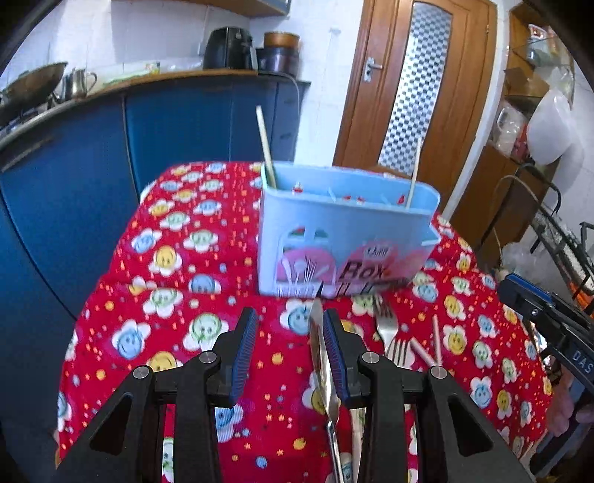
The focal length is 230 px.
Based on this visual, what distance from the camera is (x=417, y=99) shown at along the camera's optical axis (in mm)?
1012

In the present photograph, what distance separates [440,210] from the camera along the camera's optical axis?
136.6cm

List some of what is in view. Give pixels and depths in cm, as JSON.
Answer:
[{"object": "red flower-print tablecloth", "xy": [178, 260], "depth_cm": 23.9}, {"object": "butter knife", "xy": [320, 357], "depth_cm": 17.8}, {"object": "blue utensil box", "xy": [345, 238], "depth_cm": 17.8}]

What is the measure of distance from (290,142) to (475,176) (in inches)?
48.11

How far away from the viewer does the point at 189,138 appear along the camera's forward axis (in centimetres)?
65.0

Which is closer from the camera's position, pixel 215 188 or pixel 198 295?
pixel 198 295

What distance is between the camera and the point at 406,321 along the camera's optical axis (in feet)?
0.693

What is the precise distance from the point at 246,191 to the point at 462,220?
4.414 feet

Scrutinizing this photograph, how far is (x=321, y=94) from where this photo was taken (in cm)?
123.8

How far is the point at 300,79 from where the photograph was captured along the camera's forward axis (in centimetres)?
121.6

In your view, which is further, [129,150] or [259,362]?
[129,150]

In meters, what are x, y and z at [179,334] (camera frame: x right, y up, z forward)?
(-0.097, -0.069, 0.173)

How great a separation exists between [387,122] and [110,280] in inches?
60.86

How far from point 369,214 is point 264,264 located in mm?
98

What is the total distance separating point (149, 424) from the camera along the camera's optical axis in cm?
4.5

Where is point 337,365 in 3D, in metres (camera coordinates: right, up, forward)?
(0.017, -0.042, 0.079)

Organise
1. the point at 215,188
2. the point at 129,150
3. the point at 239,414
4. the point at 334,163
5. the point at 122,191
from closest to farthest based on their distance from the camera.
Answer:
the point at 239,414 → the point at 215,188 → the point at 129,150 → the point at 122,191 → the point at 334,163

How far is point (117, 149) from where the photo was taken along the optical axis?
42.3cm
